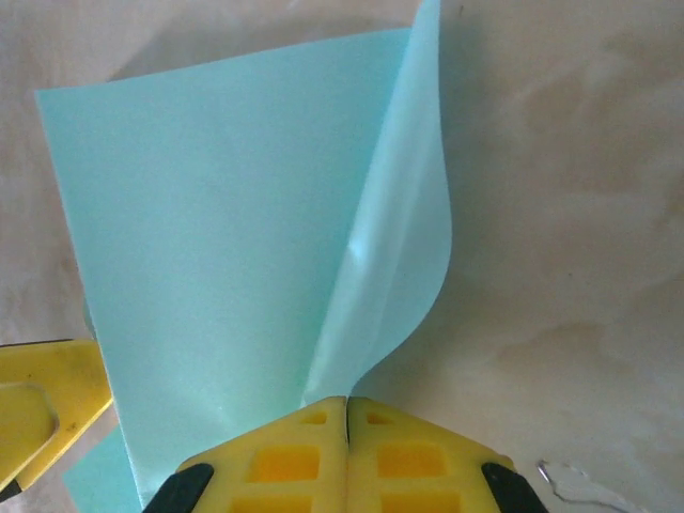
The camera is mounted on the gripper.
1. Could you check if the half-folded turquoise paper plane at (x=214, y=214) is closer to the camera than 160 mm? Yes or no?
Yes
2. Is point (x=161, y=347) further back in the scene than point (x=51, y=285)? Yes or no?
No
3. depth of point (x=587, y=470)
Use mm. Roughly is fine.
74 mm
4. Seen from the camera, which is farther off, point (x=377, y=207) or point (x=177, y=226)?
Point (x=177, y=226)
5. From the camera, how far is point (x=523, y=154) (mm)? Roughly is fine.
72 mm
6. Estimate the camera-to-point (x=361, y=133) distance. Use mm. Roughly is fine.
86 mm
